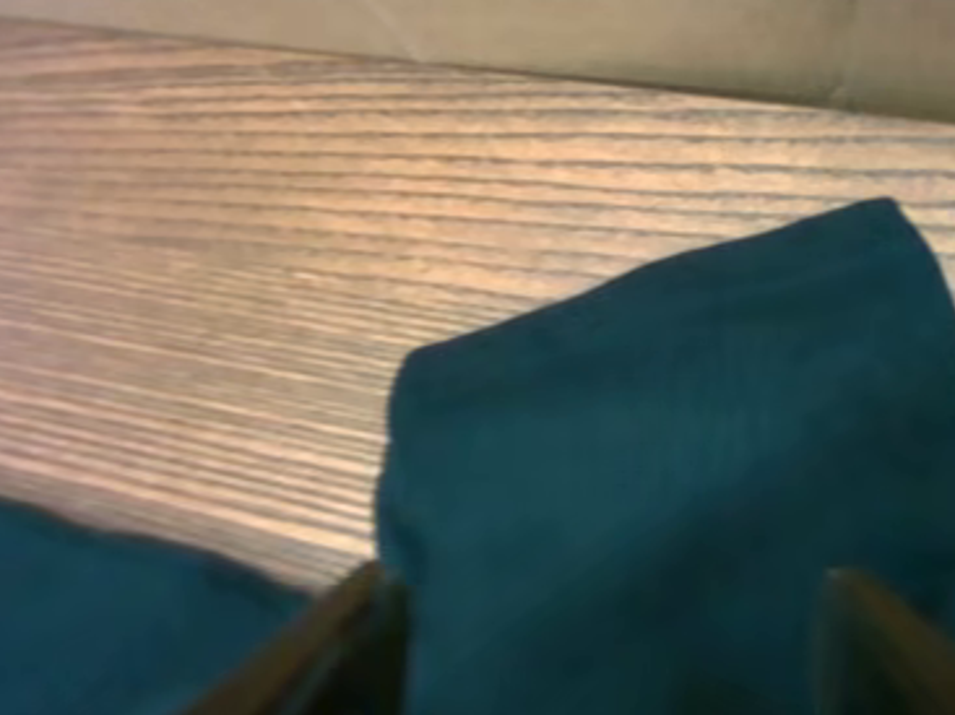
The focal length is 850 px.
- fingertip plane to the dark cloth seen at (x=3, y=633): 10.6 cm
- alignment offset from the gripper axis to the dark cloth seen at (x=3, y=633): Left: 17.4 cm; down: 11.6 cm
